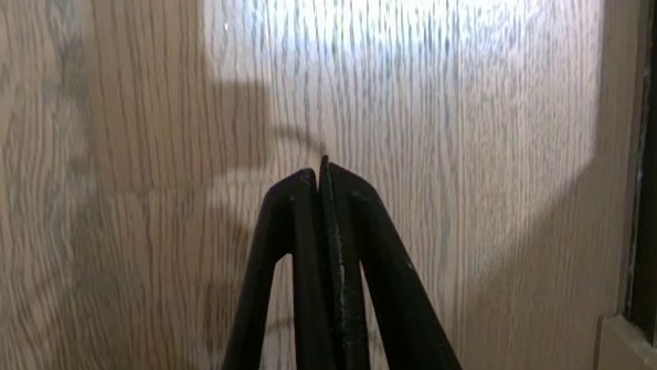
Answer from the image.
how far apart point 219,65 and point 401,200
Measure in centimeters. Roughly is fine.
16 cm

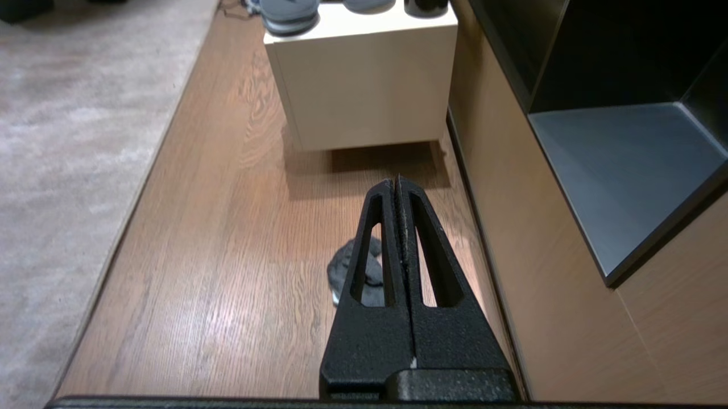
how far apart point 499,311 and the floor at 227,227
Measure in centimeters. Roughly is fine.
68 cm

